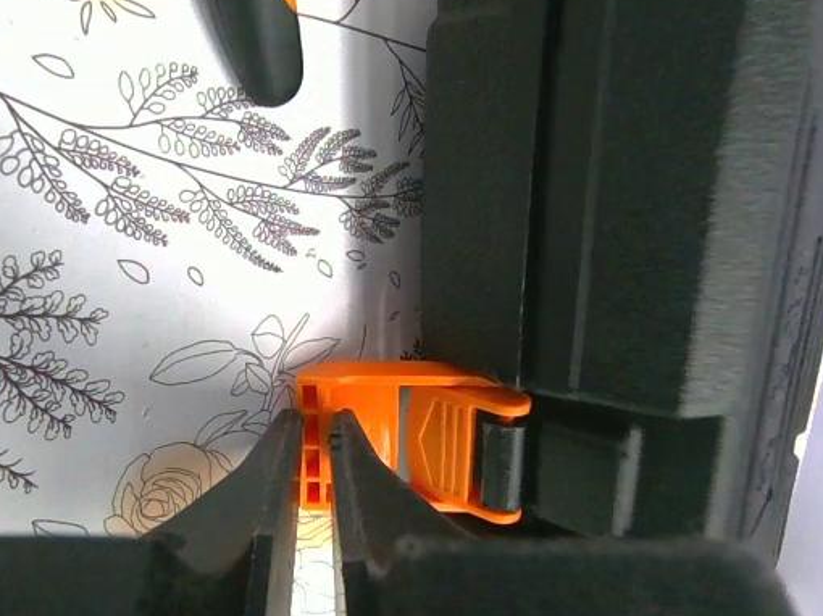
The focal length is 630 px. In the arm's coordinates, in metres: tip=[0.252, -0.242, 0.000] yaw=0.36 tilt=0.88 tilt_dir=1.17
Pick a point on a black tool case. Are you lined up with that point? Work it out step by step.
Black tool case: at (633, 152)
Spot straight below the gripper: (299, 418)
Error right in the picture ~ 0.026 m
Error up in the picture ~ 0.062 m
Picture right, in the arm's axes = (cos(yaw), sin(yaw)) = (cos(0.36), sin(0.36)) = (0.936, 0.352)
Picture up, in the arm's axes = (-sin(yaw), cos(yaw)) = (-0.352, 0.936)
Move = error right * picture right + error up * picture up = 0.026 * (0.936, 0.352) + 0.062 * (-0.352, 0.936) = (0.003, 0.067) m
Target = tip + move = (0.252, -0.242) + (0.003, 0.067) = (0.255, -0.175) m
Length of the move = sqrt(0.003**2 + 0.067**2) = 0.067 m
Lined up (within 0.02 m)? 0.067 >= 0.02, so no
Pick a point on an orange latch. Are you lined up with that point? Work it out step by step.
Orange latch: at (446, 397)
Spot straight below the gripper: (299, 418)
Error right in the picture ~ 0.021 m
Error up in the picture ~ 0.009 m
Picture right, in the arm's axes = (cos(yaw), sin(yaw)) = (cos(0.36), sin(0.36)) = (0.936, 0.352)
Picture up, in the arm's axes = (-sin(yaw), cos(yaw)) = (-0.352, 0.936)
Move = error right * picture right + error up * picture up = 0.021 * (0.936, 0.352) + 0.009 * (-0.352, 0.936) = (0.016, 0.016) m
Target = tip + move = (0.252, -0.242) + (0.016, 0.016) = (0.268, -0.226) m
Length of the move = sqrt(0.016**2 + 0.016**2) = 0.023 m
Lined up (within 0.02 m)? 0.023 >= 0.02, so no
